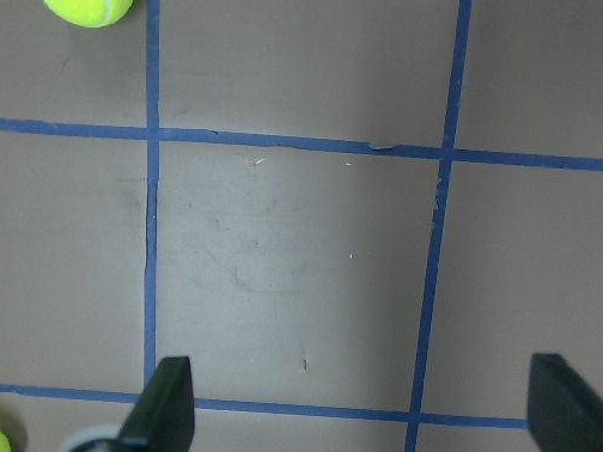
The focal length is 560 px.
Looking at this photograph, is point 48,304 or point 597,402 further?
point 48,304

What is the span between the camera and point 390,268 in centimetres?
47.4

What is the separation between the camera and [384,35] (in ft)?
1.426

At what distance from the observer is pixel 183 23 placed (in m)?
0.438

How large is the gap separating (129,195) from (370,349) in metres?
0.244

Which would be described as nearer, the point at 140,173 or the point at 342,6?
the point at 342,6

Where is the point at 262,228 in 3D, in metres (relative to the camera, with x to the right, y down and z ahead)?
(-0.032, 0.003, 0.470)

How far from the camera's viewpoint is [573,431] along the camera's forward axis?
116 millimetres

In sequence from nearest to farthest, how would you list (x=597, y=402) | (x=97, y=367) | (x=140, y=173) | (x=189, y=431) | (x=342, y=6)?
1. (x=597, y=402)
2. (x=189, y=431)
3. (x=342, y=6)
4. (x=140, y=173)
5. (x=97, y=367)

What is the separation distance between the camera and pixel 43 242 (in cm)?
47.8

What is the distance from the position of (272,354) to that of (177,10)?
0.294 m

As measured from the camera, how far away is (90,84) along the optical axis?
0.450 m

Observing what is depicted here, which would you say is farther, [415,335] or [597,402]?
[415,335]

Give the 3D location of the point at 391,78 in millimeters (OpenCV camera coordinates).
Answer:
(71, -117, 441)

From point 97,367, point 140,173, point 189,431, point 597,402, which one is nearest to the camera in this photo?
point 597,402

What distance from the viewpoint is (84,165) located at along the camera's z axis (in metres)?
0.463

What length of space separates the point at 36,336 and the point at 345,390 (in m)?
0.276

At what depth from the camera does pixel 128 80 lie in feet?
1.470

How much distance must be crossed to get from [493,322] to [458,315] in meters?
0.031

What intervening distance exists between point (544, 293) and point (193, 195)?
310 millimetres

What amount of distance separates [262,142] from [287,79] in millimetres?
54

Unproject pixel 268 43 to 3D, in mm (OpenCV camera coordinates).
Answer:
(-26, -142, 439)

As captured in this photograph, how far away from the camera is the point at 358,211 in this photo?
1.523ft
